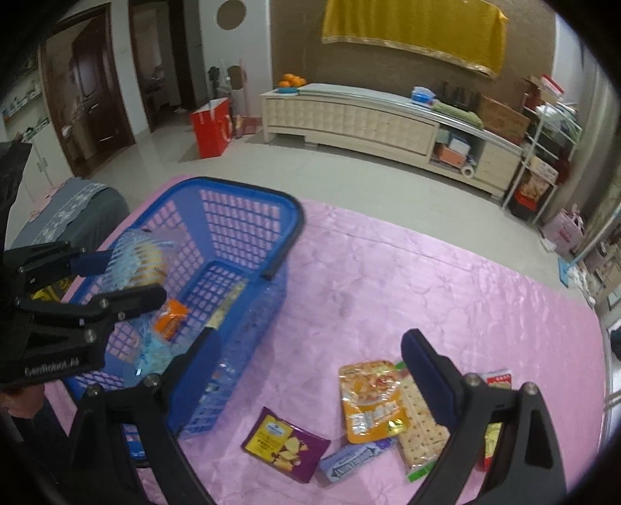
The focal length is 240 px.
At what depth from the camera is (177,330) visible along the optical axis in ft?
0.86

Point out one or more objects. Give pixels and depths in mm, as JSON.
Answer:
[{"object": "cracker pack", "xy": [419, 424], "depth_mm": 185}, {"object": "orange pouch", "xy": [369, 400], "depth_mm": 207}, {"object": "purple chip bag", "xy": [287, 443], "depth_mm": 185}, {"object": "pink-covered table", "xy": [427, 280], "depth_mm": 314}, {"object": "red pack", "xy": [497, 381], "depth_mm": 209}, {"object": "blue-grey bar", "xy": [353, 458], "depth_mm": 167}]

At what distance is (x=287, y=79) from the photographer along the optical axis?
4.002 feet

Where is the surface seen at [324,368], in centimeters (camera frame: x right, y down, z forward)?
(1.5, 11.4, 24.5)

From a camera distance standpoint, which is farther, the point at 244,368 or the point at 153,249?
the point at 244,368

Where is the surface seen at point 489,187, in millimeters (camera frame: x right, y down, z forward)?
(1155, -500, 1160)

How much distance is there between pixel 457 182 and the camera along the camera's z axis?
4.209 ft

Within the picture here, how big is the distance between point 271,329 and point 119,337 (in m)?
0.19

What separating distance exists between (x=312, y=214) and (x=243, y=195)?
17.9 centimetres

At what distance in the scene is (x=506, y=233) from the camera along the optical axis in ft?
3.36

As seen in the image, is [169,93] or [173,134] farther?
[169,93]

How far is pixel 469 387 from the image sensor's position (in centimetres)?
6.0

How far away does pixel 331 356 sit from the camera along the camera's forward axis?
0.831 ft

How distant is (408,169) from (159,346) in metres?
1.54

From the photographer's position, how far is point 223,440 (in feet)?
0.61

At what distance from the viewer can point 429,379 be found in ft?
0.25

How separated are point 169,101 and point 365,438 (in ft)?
14.38
